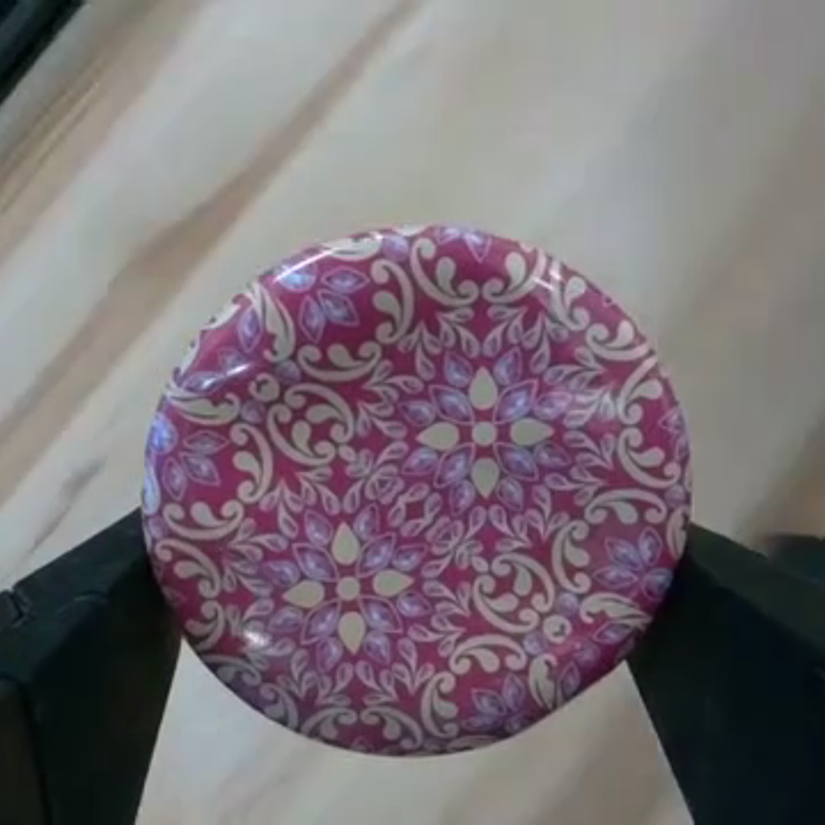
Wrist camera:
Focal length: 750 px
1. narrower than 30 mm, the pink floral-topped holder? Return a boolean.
False
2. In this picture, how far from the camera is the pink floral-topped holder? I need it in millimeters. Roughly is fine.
78
